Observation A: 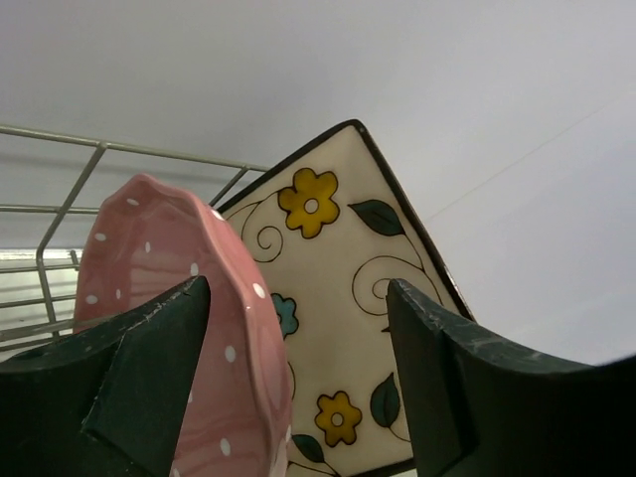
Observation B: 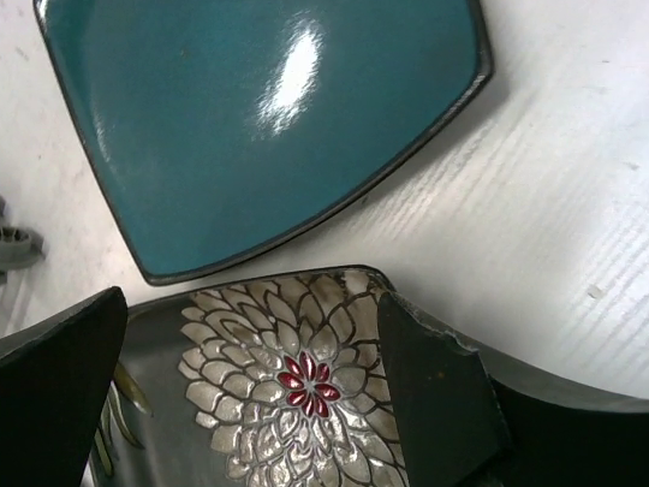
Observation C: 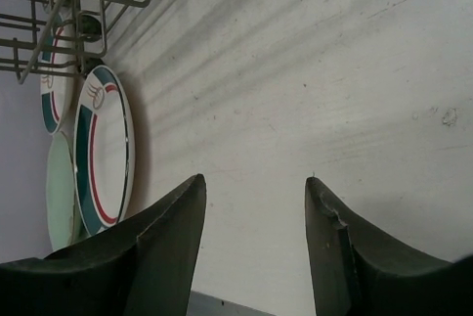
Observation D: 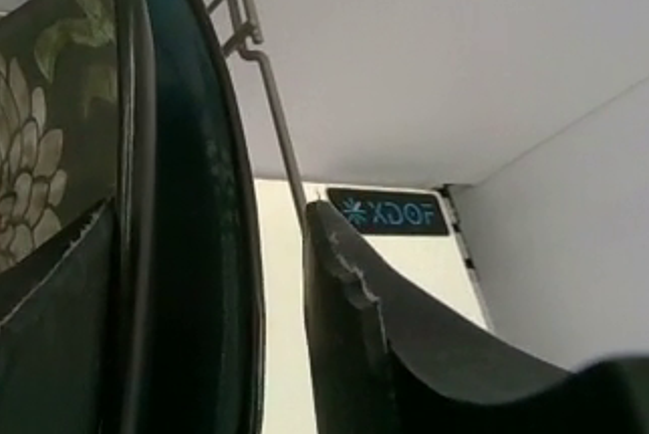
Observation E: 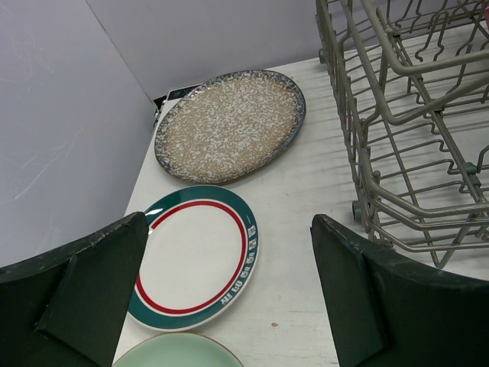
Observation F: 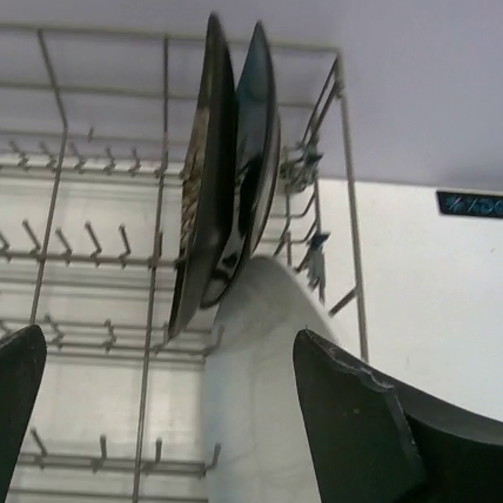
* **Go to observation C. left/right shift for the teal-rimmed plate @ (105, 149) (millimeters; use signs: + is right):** -200
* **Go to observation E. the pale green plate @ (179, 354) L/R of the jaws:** left
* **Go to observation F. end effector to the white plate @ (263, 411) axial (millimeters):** 51
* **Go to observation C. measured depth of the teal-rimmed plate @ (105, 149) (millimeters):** 471
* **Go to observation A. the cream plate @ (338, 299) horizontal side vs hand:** right
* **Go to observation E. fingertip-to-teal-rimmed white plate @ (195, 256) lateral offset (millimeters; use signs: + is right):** -52
